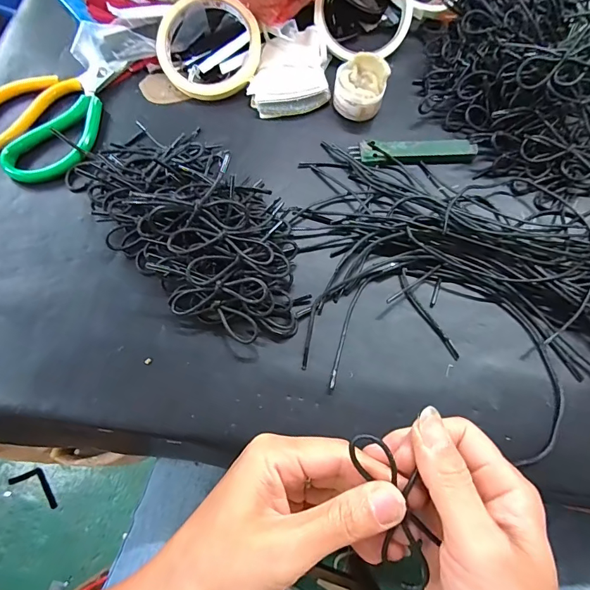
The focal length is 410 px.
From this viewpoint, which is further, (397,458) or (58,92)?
(58,92)

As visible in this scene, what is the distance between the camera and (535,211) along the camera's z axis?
347mm

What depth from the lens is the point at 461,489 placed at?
172 mm

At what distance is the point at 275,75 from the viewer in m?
0.371

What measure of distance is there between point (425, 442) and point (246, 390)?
136 mm

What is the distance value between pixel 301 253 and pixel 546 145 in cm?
22.7

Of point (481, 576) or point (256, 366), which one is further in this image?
point (256, 366)

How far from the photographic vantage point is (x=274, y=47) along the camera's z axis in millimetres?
384

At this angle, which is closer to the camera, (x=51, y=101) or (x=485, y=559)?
(x=485, y=559)

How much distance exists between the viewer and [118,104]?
37.0 centimetres

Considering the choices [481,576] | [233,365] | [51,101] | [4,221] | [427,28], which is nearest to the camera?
[481,576]

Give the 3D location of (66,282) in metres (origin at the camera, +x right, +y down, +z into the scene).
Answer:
(-0.175, -0.009, 0.312)

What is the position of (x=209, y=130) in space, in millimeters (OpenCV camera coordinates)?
(-77, -148, 367)

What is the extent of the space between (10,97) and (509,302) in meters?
0.462

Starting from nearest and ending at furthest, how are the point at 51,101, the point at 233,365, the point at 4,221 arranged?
the point at 233,365, the point at 4,221, the point at 51,101

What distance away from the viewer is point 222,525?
0.172 m

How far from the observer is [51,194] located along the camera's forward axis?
0.340 metres

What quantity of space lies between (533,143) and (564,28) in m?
0.110

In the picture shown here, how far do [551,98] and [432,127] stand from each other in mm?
94

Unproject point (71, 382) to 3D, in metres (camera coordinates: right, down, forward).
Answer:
(-0.156, 0.061, 0.285)

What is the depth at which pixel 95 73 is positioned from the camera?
0.369 meters

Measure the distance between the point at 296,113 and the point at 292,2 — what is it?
100mm

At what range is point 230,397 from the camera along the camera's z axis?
283mm
